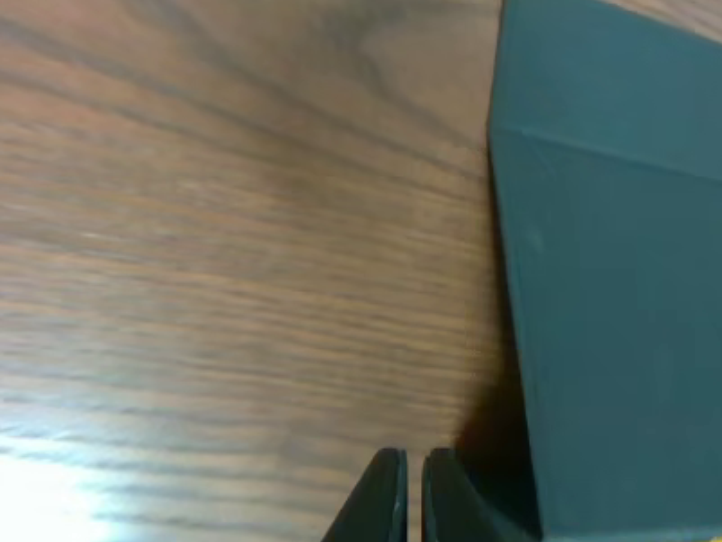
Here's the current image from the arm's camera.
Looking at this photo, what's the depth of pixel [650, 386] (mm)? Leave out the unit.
236
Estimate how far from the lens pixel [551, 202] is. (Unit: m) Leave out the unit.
0.262
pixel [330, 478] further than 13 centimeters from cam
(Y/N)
Y
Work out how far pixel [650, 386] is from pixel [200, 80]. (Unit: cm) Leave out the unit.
22.2
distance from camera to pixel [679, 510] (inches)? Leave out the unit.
8.5
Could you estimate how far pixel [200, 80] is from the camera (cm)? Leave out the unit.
23.7
